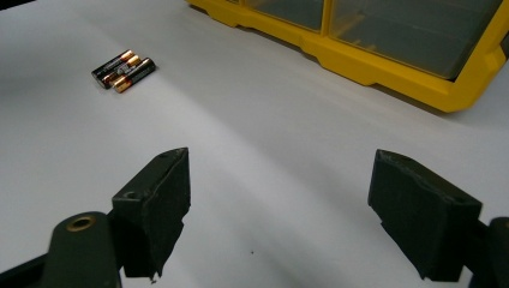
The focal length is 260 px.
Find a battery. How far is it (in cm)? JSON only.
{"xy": [145, 69], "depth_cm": 27.8}
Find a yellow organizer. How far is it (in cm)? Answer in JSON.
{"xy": [425, 47], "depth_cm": 19.7}
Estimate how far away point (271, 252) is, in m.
0.15
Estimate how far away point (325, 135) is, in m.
0.20
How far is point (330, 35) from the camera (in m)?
0.25
